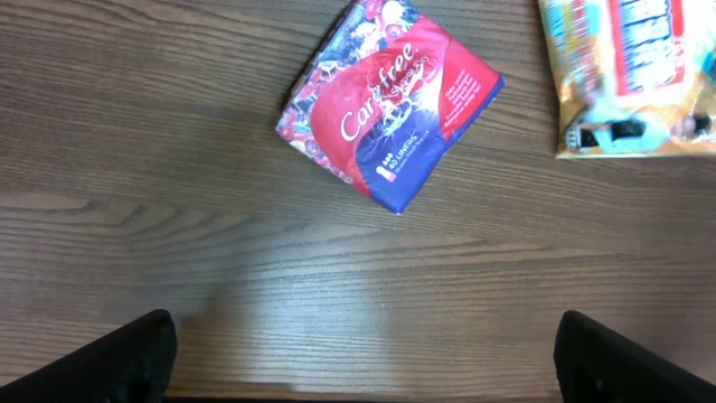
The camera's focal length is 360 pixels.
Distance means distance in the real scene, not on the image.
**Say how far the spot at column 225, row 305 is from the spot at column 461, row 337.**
approx. 25.1 cm

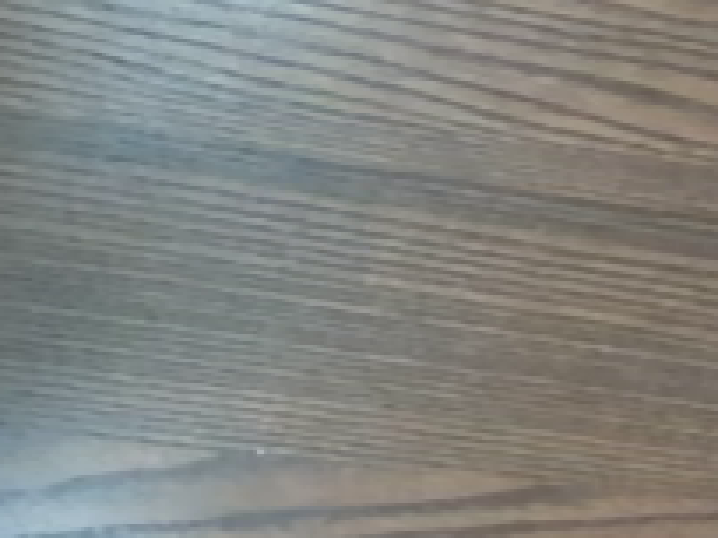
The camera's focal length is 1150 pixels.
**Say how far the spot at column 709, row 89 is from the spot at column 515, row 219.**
approx. 6.8 cm

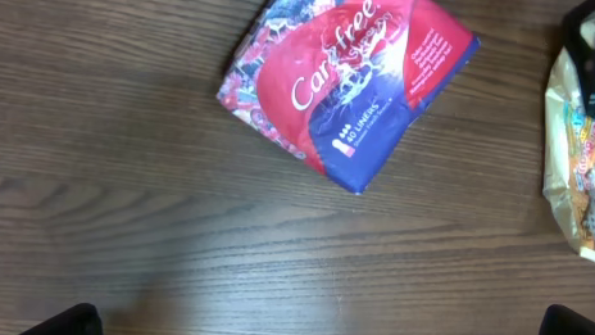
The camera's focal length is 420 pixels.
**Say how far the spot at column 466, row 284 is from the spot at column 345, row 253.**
approx. 12.2 cm

